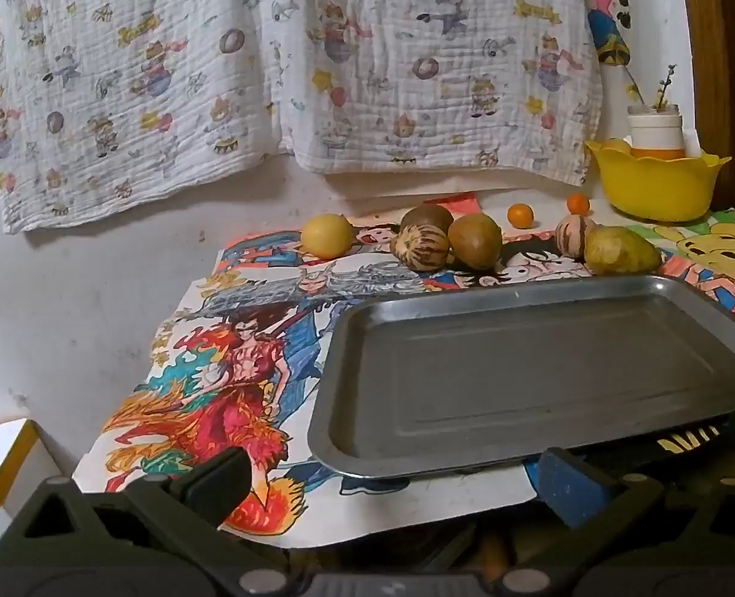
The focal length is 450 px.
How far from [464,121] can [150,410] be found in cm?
54.2

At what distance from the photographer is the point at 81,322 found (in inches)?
27.40

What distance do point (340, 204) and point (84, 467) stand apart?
0.522 m

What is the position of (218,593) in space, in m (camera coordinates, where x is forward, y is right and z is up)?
(0.054, -0.023, -0.043)

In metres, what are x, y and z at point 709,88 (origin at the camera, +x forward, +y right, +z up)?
(0.500, 0.532, 0.355)

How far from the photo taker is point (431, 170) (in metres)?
0.629

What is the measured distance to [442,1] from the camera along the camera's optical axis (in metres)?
0.529

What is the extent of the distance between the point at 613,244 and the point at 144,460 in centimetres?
41.1

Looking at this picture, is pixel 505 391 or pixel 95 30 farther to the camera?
pixel 95 30

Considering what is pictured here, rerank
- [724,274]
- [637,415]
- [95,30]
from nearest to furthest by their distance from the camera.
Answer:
1. [637,415]
2. [724,274]
3. [95,30]

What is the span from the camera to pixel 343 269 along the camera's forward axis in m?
0.502

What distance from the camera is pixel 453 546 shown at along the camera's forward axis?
0.178 meters

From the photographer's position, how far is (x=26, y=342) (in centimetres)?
70.0

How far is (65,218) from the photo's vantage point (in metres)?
0.608

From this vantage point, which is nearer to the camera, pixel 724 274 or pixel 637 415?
pixel 637 415

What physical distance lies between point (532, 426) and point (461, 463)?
61 mm

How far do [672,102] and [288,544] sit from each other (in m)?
0.849

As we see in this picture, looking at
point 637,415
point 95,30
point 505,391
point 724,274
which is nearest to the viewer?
point 637,415

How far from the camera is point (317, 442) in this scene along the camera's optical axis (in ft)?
0.732

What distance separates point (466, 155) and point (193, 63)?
41.9cm

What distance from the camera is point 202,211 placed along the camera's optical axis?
64.8 centimetres

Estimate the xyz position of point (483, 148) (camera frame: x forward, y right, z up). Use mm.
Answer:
(616, 165, 222)

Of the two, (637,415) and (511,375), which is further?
(511,375)
